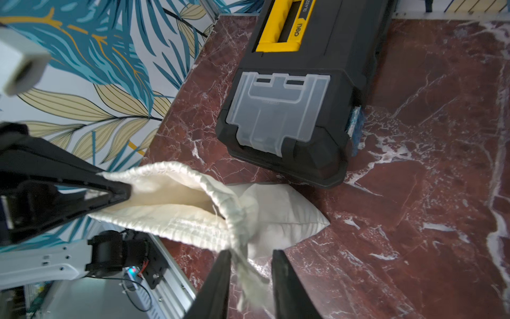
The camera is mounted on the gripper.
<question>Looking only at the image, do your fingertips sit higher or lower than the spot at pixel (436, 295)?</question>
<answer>higher</answer>
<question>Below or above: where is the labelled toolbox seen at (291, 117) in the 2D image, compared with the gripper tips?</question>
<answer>above</answer>
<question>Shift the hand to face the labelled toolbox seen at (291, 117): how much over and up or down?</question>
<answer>right 49 mm, up 28 mm</answer>
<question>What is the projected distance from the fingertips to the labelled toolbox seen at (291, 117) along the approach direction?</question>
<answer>approx. 159 mm</answer>
